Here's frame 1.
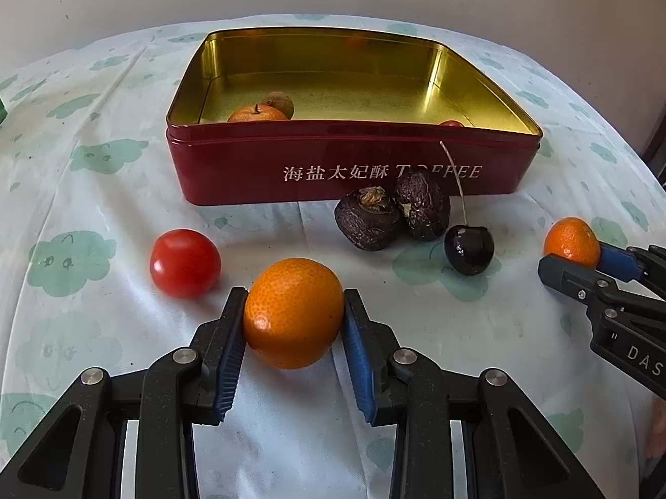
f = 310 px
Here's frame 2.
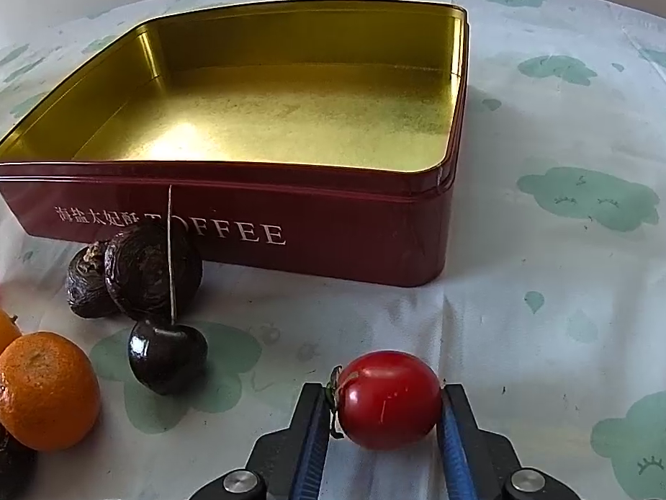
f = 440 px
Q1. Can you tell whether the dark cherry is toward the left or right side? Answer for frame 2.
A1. Left.

